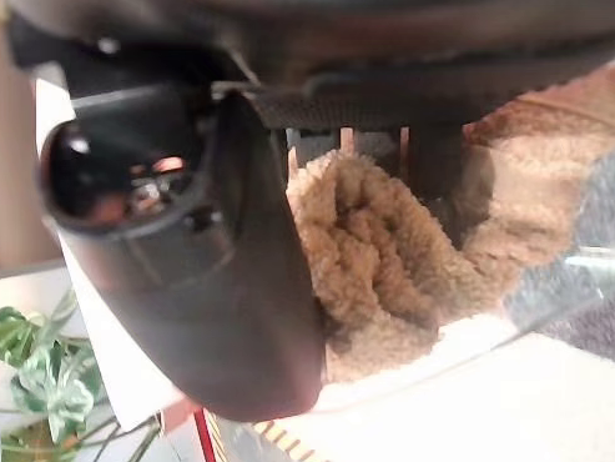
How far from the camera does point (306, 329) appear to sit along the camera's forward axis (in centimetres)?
8.6

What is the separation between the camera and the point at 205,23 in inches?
2.04

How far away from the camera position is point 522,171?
8.9 cm

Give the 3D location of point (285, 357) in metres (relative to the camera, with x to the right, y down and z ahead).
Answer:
(-0.005, 0.028, 0.084)

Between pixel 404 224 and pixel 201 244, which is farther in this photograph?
pixel 404 224

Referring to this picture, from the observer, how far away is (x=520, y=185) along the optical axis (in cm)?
8.9

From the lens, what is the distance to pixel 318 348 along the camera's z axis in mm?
89

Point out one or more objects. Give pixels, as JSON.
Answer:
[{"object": "tan cloth", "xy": [377, 256]}]

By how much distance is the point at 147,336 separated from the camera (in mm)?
73

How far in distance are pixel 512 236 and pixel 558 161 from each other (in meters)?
0.021

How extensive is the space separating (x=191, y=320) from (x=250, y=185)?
1.05 inches

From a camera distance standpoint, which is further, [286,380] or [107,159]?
[286,380]

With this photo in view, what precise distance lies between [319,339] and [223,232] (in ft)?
0.133

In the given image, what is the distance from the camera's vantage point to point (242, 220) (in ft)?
0.211

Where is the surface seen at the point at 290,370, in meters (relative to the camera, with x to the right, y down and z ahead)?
(-0.004, 0.032, 0.086)

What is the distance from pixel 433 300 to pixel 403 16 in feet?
0.215

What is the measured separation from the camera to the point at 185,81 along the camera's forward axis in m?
0.058
